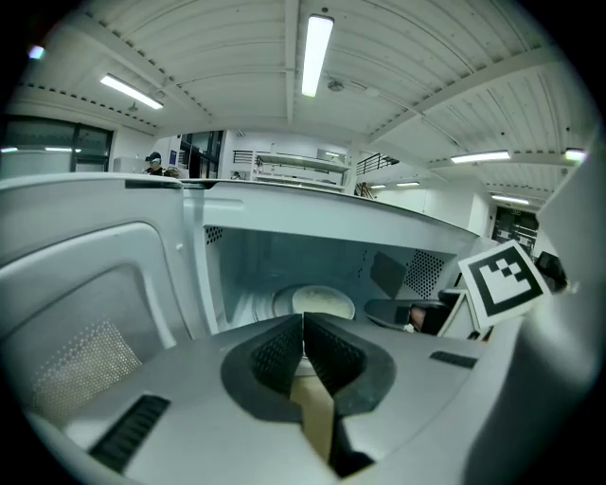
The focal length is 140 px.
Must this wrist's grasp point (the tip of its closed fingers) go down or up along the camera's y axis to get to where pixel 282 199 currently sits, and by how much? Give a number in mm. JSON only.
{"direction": "up", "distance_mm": 85}

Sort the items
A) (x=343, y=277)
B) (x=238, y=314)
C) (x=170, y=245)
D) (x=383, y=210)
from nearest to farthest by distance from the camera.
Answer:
(x=170, y=245), (x=383, y=210), (x=238, y=314), (x=343, y=277)

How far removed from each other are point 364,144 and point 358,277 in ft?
12.06

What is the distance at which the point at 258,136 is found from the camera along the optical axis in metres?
4.93

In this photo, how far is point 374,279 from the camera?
31.1cm

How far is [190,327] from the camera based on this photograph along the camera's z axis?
0.10 m

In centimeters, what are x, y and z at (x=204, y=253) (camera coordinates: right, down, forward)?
(-8.4, 0.9, 11.0)

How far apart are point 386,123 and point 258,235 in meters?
3.42

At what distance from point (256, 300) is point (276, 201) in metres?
0.23

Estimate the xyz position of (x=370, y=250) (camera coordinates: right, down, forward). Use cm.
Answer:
(17.3, 1.8, 34.1)

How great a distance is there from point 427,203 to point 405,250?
5.58m

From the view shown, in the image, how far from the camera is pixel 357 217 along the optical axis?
0.356ft

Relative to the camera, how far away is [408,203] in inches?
177.30

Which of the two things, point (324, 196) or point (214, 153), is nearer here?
point (324, 196)

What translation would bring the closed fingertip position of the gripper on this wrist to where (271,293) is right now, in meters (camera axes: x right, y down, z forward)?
(-0.074, 0.055, 0.188)

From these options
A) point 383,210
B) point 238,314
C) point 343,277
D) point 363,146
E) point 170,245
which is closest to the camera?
point 170,245

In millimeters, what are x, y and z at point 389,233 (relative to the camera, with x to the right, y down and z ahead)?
(77, -9, 114)

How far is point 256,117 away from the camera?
2.50 m

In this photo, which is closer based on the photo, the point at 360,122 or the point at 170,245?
the point at 170,245

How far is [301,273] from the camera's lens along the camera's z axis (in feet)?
1.29

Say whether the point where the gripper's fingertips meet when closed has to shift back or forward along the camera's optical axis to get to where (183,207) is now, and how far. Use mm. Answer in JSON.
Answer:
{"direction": "back", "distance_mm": 29}

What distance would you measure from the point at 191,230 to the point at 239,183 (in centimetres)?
5.2

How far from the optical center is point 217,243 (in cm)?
13.2

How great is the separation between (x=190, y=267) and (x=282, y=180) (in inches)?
114.69

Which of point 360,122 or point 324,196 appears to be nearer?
point 324,196

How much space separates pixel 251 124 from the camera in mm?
2560

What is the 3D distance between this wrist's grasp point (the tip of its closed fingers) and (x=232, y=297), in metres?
0.15
